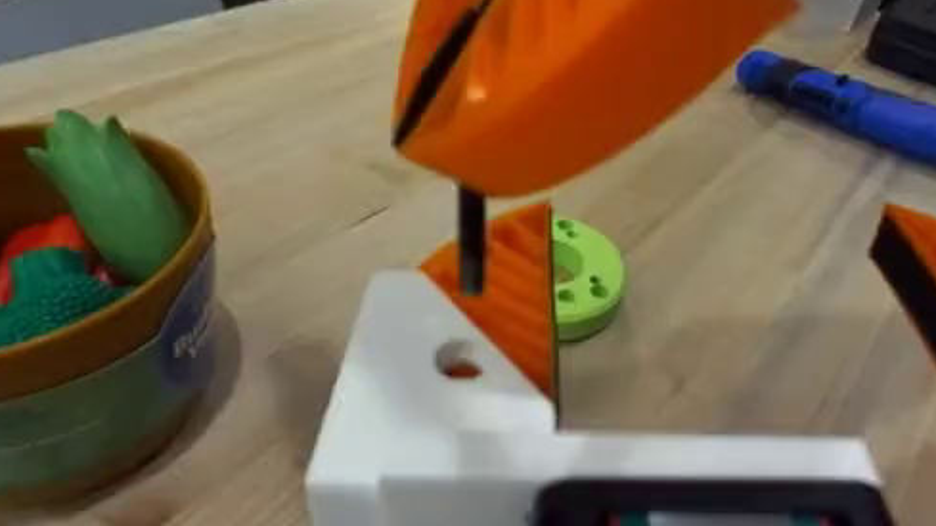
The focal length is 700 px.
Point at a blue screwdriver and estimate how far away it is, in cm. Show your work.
Pixel: (866, 106)
Endpoints: (851, 134), (868, 83)
Size in pixels = sqrt((868 - 851)^2 + (134 - 83)^2) = 54 px
True size ≈ 4.3 cm
Depth = focal length * true size / size in pixels = 700 * 4.3 / 54 = 55.7 cm
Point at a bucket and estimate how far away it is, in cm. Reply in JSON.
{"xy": [79, 410], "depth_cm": 23.2}
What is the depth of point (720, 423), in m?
0.336
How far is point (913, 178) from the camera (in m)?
0.549
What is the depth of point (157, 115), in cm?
48.2
